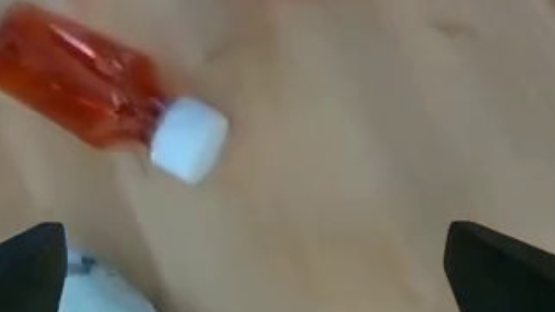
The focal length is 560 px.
Estimate the distance between the camera and the point at [535, 267].
a: 0.05 m
b: 0.09 m
b
How distant is the point at [205, 290] from the point at [535, 267]?
a: 0.30 m
b: 0.56 m
c: 0.16 m
d: 1.05 m
c
Of the point at [4, 103] and the point at [484, 290], which sits deeper in the scene?
a: the point at [4, 103]
b: the point at [484, 290]
a
What distance is the point at [441, 104] from the camera at?
a: 0.21 m
b: 0.41 m
a
depth from camera for the point at [205, 290]
a: 0.67 m
b: 0.13 m
c: 0.39 m
d: 0.23 m
d
how far away is the point at [484, 290] from the point at [455, 18]
a: 0.14 m
b: 0.02 m
c: 0.07 m
d: 0.04 m
a
Can you measure the point at [441, 104] to the point at [392, 264]?
a: 0.06 m
b: 0.20 m
c: 0.37 m
d: 0.11 m
a
